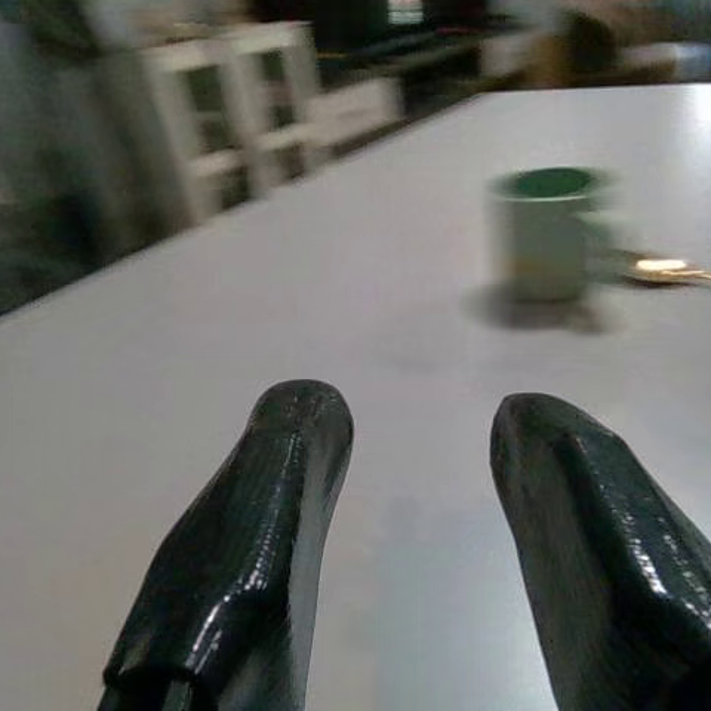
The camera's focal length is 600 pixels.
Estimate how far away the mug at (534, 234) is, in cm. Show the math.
Actual size ≈ 7.4 cm
Edges: (493, 234), (596, 234)
Size in pixels = 596 - 493 = 103 px
Distance = focal length · actual size / size in pixels = 600 · 7.4 / 103 = 43.1 cm
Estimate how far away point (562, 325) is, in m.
0.398
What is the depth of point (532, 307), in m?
0.421
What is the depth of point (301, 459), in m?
0.074
